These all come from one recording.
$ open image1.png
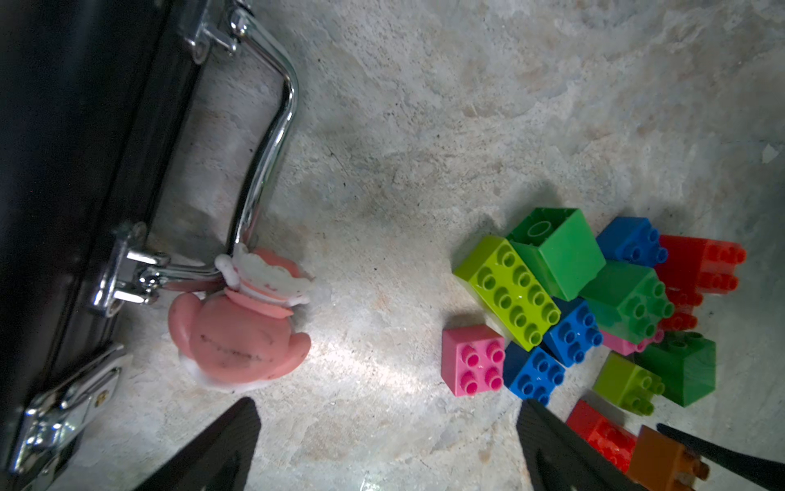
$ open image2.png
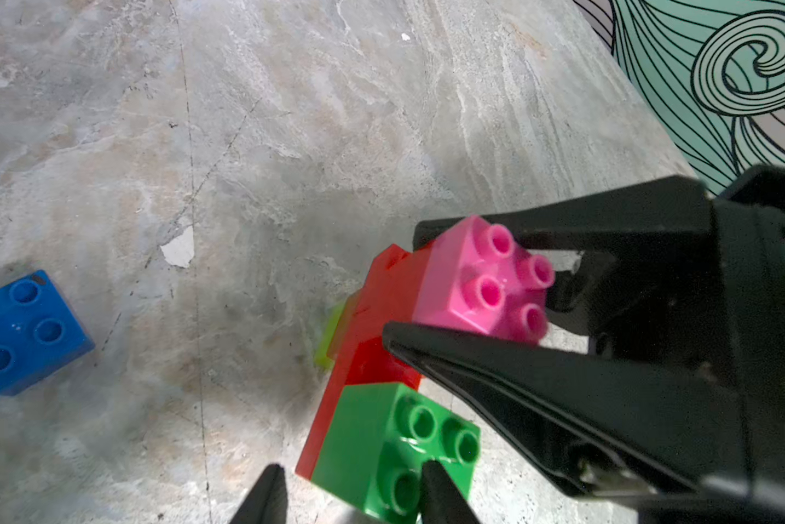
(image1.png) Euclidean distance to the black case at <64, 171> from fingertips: 11.2 cm
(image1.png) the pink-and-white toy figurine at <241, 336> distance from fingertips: 6.3 cm
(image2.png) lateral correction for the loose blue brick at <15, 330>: left
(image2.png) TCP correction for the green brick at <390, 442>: 1.0 cm to the right / 0.5 cm up
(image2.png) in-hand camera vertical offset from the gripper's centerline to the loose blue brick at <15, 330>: 0.7 cm up
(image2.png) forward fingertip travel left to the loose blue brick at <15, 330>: 4.9 cm
